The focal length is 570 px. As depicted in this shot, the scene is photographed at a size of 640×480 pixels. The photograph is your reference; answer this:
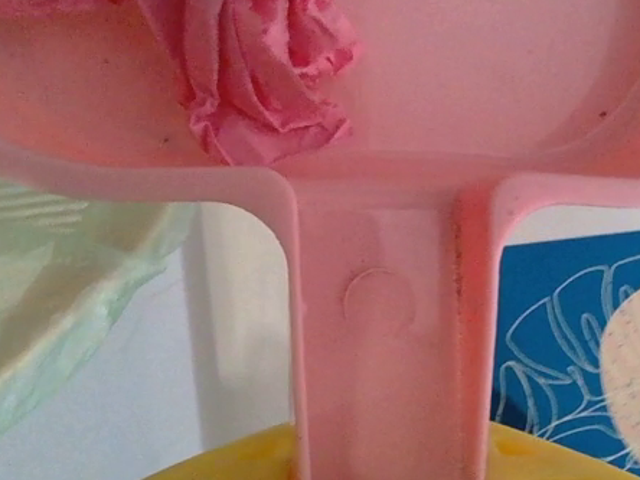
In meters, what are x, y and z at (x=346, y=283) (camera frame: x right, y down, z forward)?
(0.003, 0.005, 0.071)

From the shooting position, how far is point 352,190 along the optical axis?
0.234ft

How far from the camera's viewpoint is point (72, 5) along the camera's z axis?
0.10 meters

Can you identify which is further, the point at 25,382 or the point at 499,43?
the point at 25,382

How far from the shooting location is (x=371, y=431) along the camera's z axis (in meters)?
0.07

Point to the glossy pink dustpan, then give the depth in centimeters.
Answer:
(535, 23), 10.5 centimeters

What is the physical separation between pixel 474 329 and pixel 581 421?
23.50 inches

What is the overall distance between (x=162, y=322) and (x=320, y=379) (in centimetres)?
59.4

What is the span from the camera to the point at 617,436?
1.845 feet

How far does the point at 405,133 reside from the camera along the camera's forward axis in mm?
104

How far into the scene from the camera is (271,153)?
100mm

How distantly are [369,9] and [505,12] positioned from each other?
0.086ft

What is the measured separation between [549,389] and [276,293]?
339 mm

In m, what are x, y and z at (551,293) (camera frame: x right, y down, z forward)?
(0.250, 0.058, 0.591)

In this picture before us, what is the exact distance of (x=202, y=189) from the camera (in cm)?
6.5

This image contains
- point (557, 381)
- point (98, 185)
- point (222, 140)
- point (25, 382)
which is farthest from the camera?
point (557, 381)

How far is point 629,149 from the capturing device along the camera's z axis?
0.318ft

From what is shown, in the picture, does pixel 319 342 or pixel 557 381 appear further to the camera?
pixel 557 381
